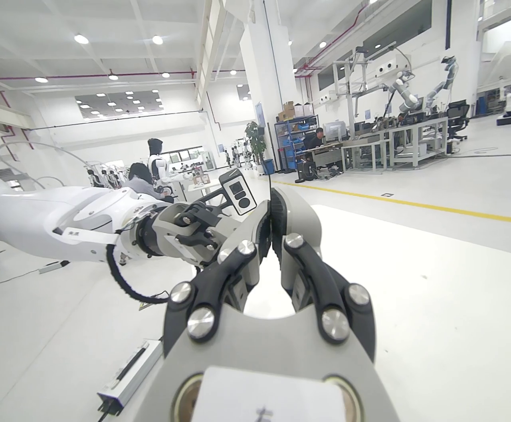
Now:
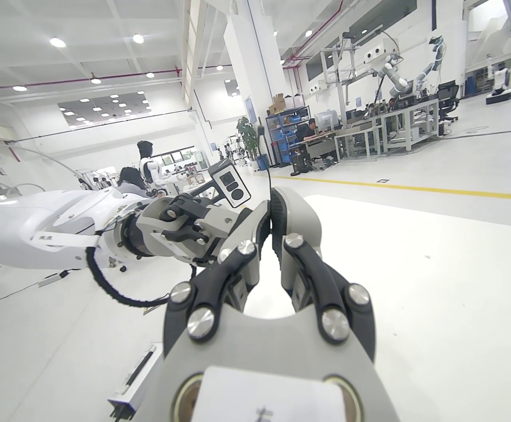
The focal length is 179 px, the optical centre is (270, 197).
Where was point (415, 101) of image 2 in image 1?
[425, 118]
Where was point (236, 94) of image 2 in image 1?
[247, 99]
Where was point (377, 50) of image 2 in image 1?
[389, 65]
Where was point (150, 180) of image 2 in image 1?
[157, 176]
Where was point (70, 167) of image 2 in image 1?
[80, 158]
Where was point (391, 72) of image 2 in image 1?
[402, 88]
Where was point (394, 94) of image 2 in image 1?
[403, 110]
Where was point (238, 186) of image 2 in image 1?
[245, 195]
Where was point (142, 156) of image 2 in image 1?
[151, 153]
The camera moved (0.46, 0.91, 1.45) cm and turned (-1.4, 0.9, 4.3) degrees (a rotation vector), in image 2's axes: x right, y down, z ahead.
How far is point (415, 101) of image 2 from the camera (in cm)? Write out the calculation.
Match in image 1: (425, 118)
Lens distortion: small
With the camera's turn undone = (425, 118) rotated by (1.4, -0.9, -4.3) degrees = (415, 102)
Disparity in y = 102 - 101 = 1 px, too small to triangulate
Depth by eye ≈ 306.3 cm
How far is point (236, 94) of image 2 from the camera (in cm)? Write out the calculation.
Match in image 1: (247, 99)
Lens distortion: small
With the camera's turn undone = (247, 99) rotated by (1.4, -0.9, -4.3) degrees = (236, 95)
Disparity in y = 95 - 94 = 1 px, too small to triangulate
Depth by eye ≈ 647.3 cm
